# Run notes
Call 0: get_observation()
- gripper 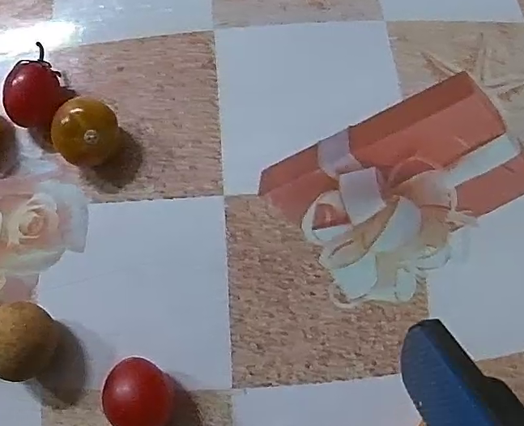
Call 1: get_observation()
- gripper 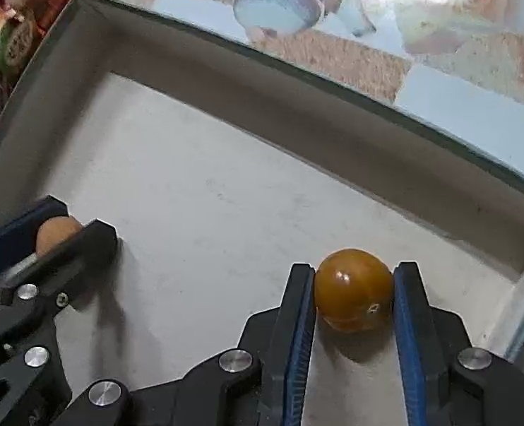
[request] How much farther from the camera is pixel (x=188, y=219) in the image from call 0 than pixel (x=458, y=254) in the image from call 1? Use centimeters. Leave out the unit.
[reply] 4.2
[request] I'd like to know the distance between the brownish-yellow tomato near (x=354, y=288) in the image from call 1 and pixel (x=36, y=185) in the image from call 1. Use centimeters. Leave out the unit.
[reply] 16.8
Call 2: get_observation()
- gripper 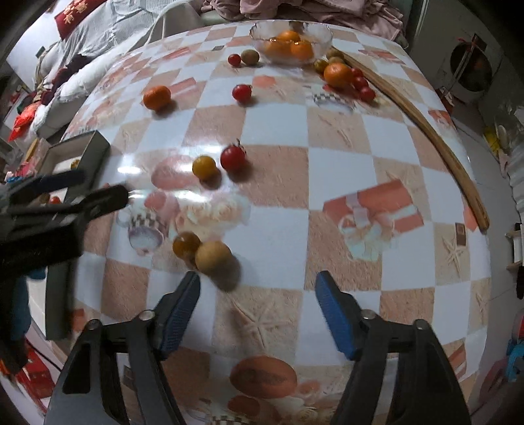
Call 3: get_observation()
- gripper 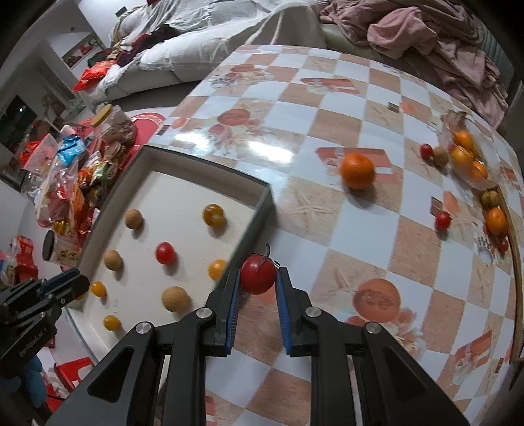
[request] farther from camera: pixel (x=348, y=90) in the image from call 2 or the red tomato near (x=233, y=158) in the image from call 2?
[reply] pixel (x=348, y=90) in the image from call 2
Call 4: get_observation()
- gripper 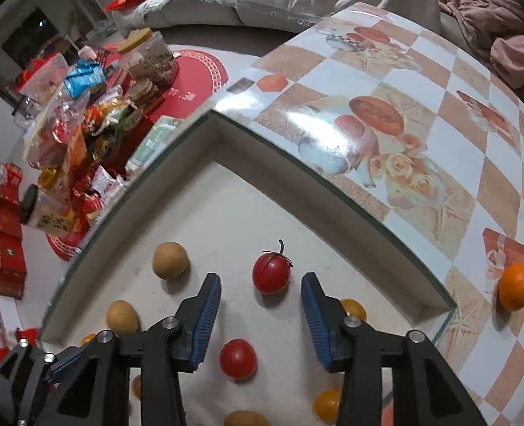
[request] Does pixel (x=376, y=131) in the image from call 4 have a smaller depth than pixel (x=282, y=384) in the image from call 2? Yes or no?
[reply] no
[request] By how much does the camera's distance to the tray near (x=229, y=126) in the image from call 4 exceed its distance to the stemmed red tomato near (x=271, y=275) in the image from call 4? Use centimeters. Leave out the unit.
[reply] 3.0
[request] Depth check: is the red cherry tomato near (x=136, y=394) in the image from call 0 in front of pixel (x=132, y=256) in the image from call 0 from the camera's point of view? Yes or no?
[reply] yes
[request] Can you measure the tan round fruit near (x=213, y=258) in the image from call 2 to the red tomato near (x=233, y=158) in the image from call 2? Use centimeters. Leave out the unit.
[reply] 8.4
